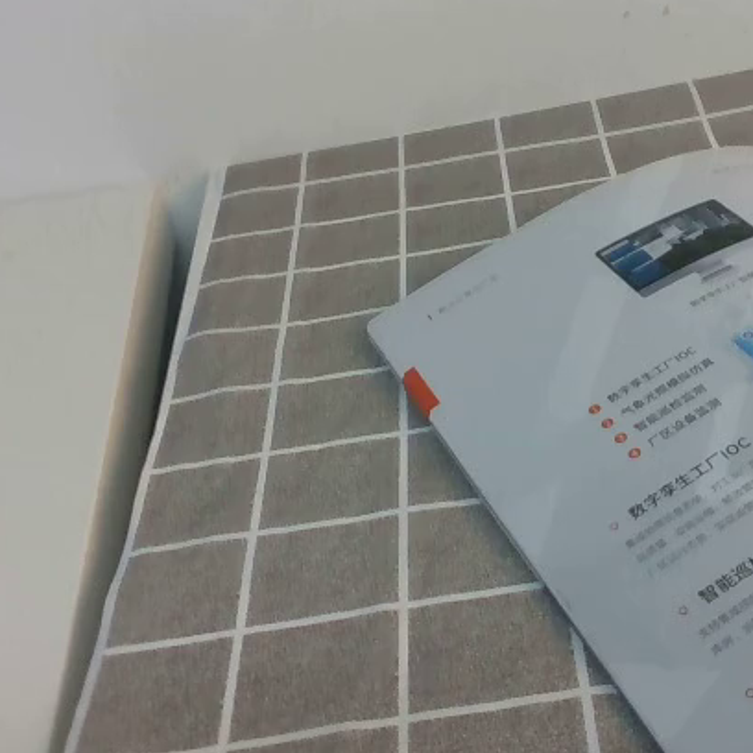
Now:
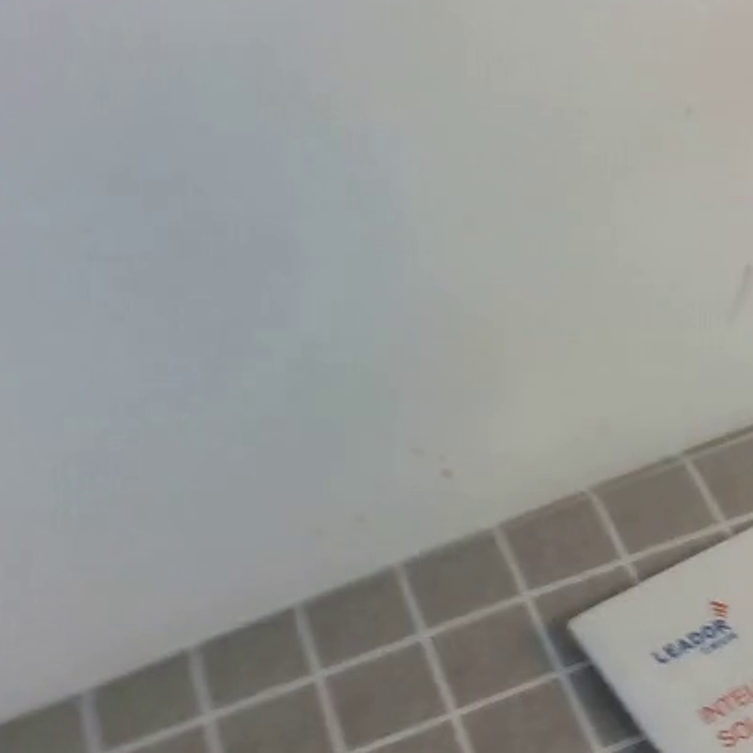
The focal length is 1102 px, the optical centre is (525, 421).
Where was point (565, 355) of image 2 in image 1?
out of view
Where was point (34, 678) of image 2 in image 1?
[361, 104]
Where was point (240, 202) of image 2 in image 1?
out of view
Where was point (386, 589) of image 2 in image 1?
[671, 95]
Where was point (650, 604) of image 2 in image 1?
out of view
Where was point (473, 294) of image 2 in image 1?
out of view
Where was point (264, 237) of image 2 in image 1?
out of view
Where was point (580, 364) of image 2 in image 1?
out of view
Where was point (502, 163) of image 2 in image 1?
out of view
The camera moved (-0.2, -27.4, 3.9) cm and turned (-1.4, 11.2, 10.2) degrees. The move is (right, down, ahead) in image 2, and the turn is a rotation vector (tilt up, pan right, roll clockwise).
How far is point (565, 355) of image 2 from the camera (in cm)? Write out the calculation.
In image 1: out of view, so can't triangulate
Depth ≈ 49.7 cm
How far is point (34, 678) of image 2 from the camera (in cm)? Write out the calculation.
In image 1: (361, 104)
Lens distortion: small
Without the rotation = (361, 104) rotated by (1.4, -11.2, -10.2) degrees = (69, 112)
Shift in y = 112 - 678 = -566 px
Pixels from centre = 112 - 421 = -309 px
Depth = (focal length * move down - pixels from centre * move ahead) / shift = (1102 * (-27.4) - (-309) * 3.9) / (-566) = (-30194.8 - (-1205.1)) / (-566) = -28989.7 / (-566) = 51.2 cm
